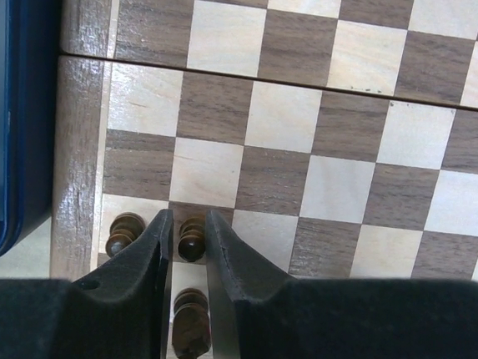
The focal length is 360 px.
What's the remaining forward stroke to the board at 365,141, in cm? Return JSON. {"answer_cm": 3.3}
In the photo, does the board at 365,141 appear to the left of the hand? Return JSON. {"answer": false}
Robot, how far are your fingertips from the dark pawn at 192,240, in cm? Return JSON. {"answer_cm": 1.0}
